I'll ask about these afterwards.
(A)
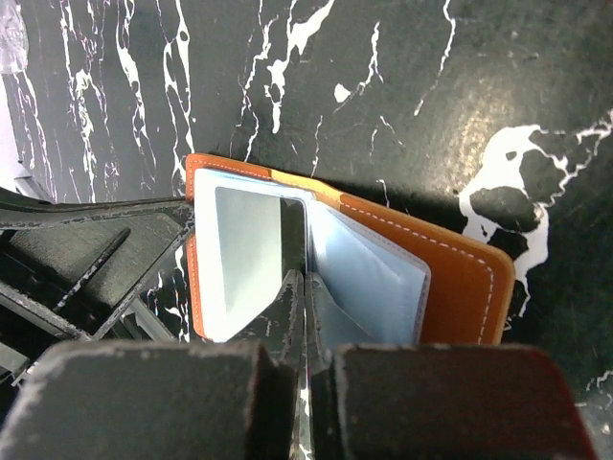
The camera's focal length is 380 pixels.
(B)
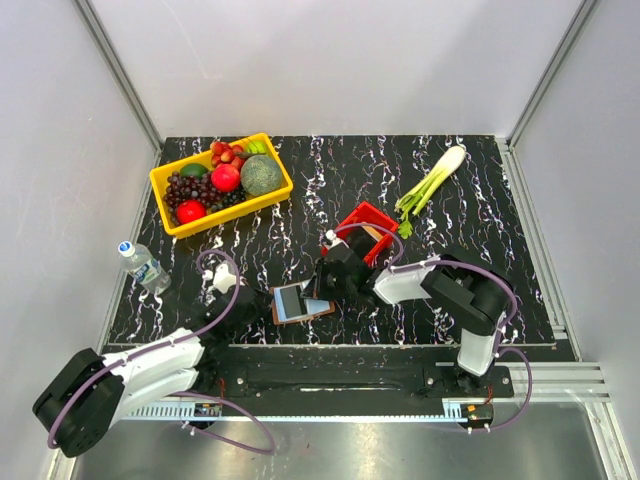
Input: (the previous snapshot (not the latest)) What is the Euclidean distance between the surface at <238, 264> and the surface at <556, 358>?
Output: 12.7 cm
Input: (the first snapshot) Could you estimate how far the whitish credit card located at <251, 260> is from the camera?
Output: 17.0 cm
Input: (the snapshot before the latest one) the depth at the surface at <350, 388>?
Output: 3.2 cm
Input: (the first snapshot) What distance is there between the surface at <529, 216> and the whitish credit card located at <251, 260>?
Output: 11.3 cm
